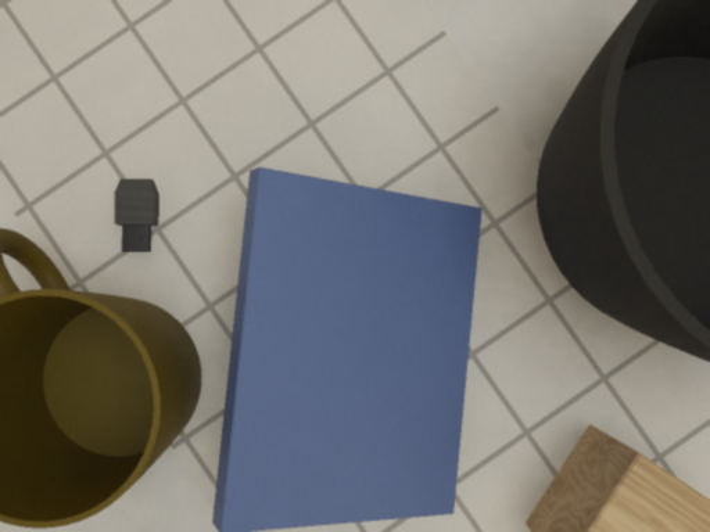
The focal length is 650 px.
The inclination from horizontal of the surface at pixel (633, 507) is 0°.
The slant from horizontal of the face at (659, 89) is 0°.
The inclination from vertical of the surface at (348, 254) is 62°.
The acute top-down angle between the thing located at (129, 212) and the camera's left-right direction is 90°.
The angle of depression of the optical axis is 88°.
